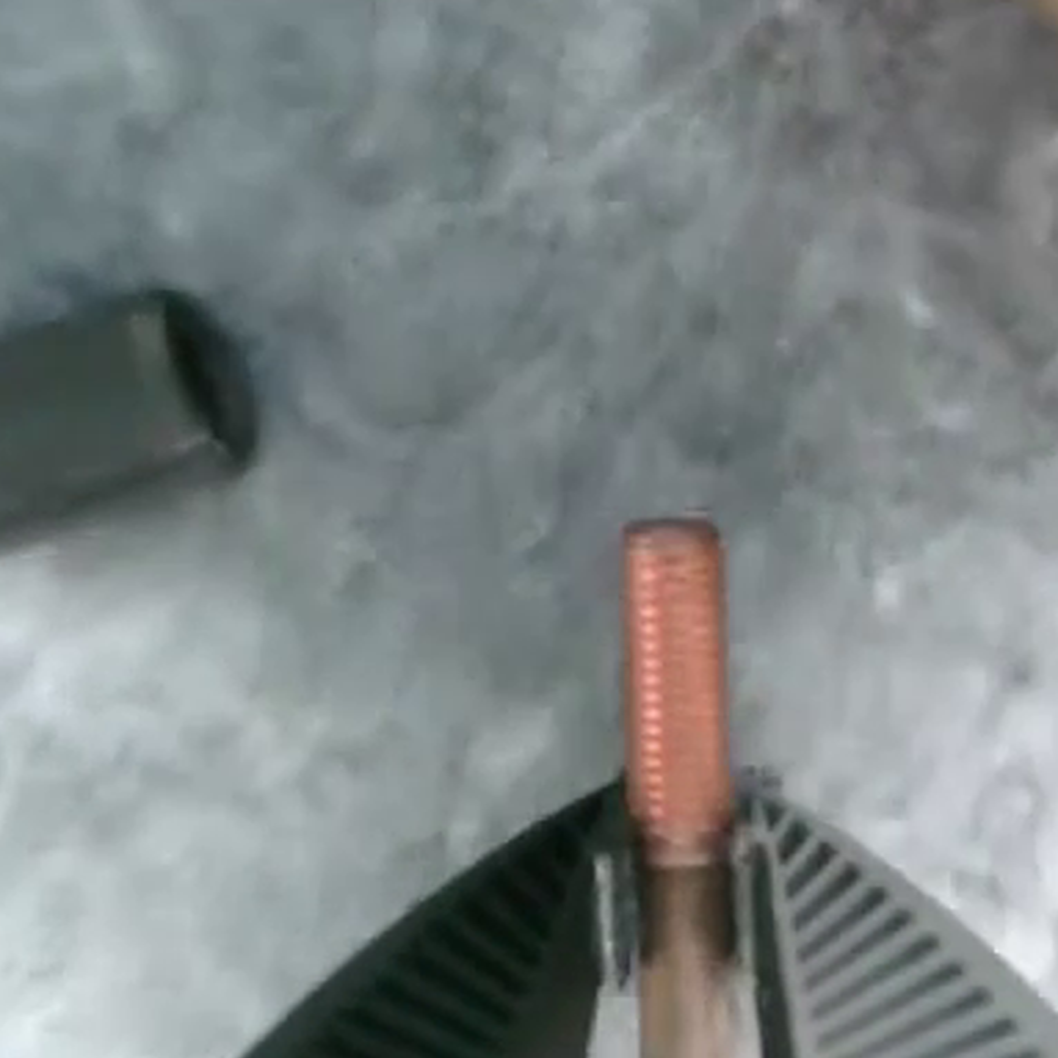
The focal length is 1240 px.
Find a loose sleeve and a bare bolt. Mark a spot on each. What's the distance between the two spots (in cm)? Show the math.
Loose sleeve: at (37, 432), depth ≈ 10.8 cm
Bare bolt: at (678, 631), depth ≈ 11.6 cm
Gap across the image ≈ 5.8 cm
Depth gap = 11.6 − 10.8 = 0.8 cm
Total distance = √(gap across the image² + depth gap²) = √(5.8² + 0.8²) = 5.9 cm
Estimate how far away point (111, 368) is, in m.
0.11
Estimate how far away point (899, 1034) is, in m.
0.09
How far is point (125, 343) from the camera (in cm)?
10.5
